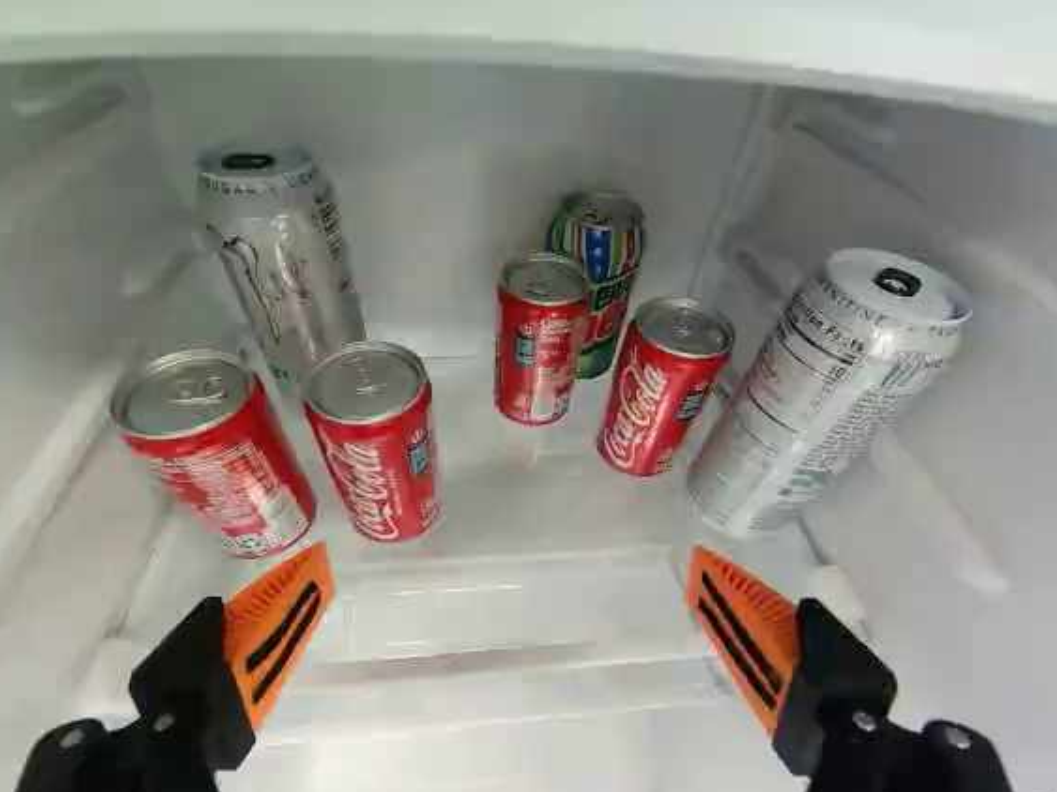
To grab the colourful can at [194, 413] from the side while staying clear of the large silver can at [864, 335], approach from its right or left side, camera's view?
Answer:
Left.
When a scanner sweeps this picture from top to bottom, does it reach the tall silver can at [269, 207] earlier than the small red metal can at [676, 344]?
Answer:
Yes.
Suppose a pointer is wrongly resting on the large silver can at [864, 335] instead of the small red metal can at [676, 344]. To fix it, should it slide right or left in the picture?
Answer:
Left.
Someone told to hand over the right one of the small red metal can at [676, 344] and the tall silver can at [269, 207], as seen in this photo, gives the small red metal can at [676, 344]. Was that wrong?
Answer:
No.
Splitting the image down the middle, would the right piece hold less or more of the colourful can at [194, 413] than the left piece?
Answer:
Less.
